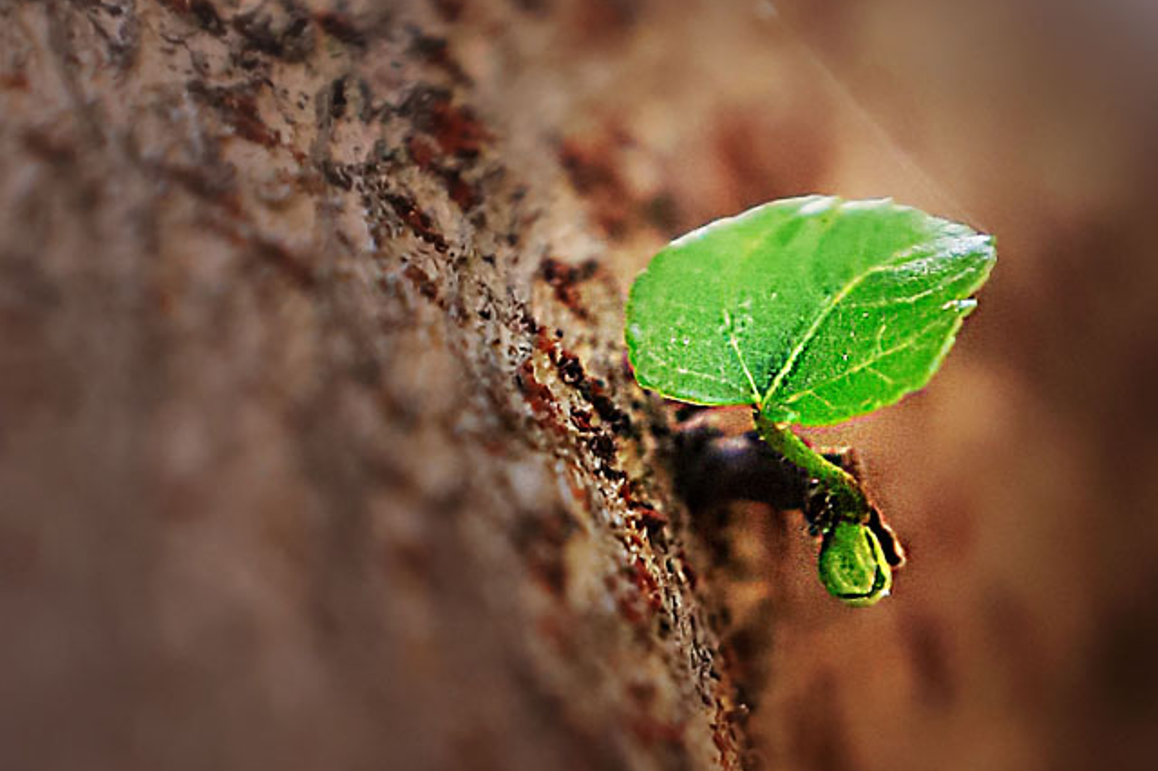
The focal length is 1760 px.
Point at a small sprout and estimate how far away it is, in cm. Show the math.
Position in the image: (809, 341)
Endpoints: (778, 199), (867, 599)
Size in the image = √((867 - 778)² + (599 - 199)²) = 410 px
Physical size ≈ 2.8 cm
Distance from the camera = focal length · physical size / size in the image = 1760 · 2.8 / 410 = 12.0 cm
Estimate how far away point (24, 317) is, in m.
0.119
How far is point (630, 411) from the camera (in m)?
0.131
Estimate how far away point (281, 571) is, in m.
0.116
